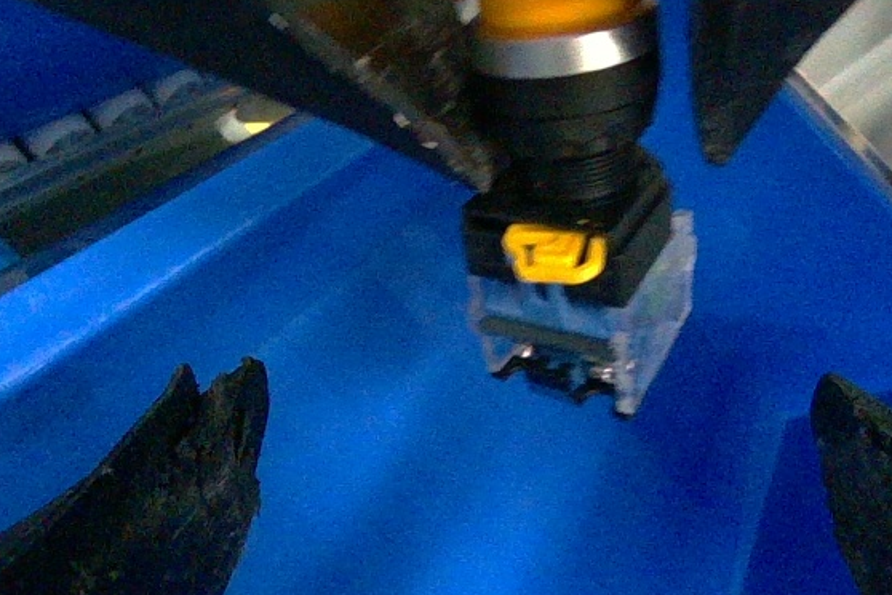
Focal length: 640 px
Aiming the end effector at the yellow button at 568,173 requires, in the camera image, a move up.
